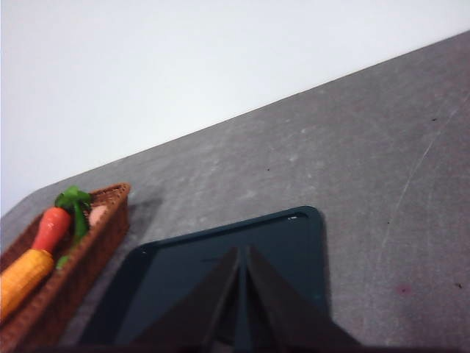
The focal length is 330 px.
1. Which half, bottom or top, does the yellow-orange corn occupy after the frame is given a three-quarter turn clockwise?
bottom
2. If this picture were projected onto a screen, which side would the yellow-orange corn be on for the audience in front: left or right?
left
